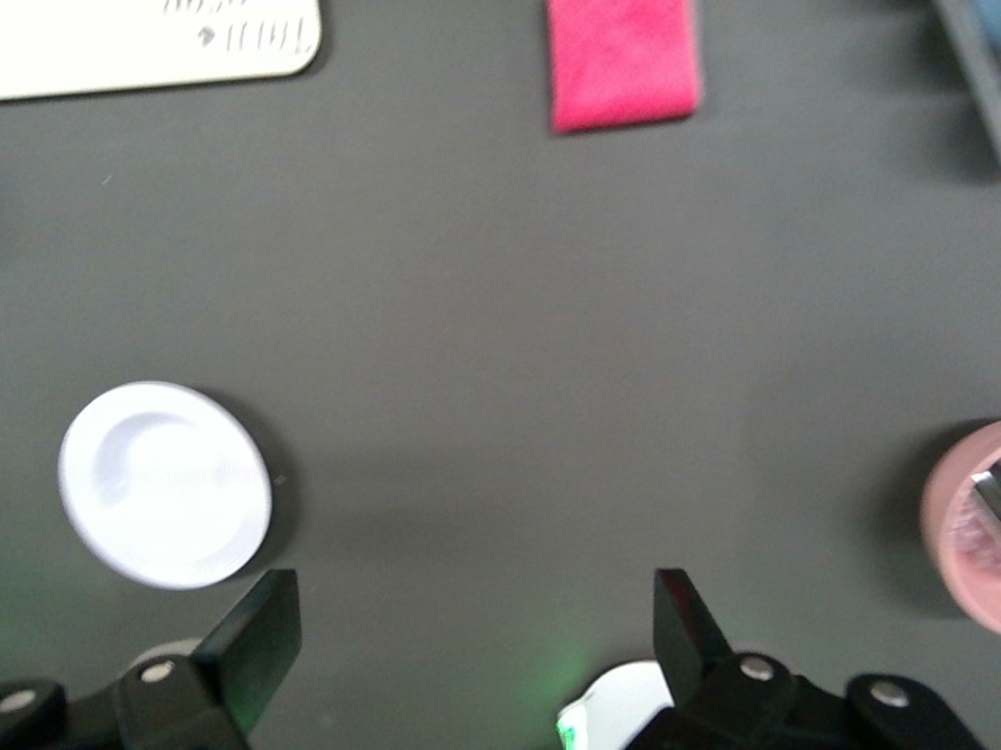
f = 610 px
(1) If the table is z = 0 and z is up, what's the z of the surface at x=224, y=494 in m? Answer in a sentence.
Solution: Its height is 0.015 m.
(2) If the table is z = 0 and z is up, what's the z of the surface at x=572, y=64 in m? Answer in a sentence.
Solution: It's 0.022 m up.
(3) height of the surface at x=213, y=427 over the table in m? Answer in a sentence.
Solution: Its height is 0.029 m.
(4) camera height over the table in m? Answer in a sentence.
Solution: It's 0.558 m up.
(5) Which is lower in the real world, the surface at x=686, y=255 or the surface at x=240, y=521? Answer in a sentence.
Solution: The surface at x=686, y=255 is lower.
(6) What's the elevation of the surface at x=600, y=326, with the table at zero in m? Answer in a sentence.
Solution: It's 0.000 m up.
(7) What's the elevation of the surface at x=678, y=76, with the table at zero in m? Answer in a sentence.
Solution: It's 0.019 m up.
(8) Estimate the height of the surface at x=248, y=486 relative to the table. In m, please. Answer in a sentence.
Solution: It's 0.026 m up.
